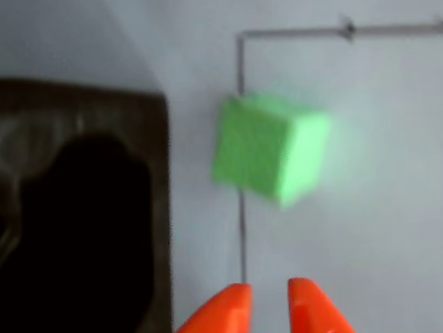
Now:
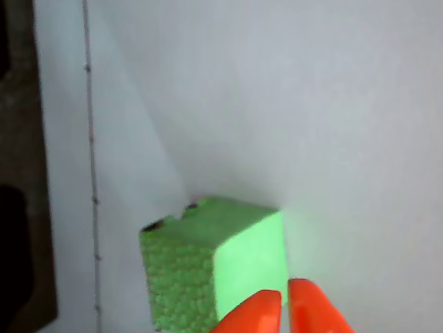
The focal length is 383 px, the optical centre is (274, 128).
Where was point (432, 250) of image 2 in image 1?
out of view
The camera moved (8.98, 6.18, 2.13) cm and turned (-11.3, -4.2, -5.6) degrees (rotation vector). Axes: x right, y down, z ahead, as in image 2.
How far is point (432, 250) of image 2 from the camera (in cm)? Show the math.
Same point in image 1: out of view, so can't triangulate
Depth by eye ≈ 11.3 cm
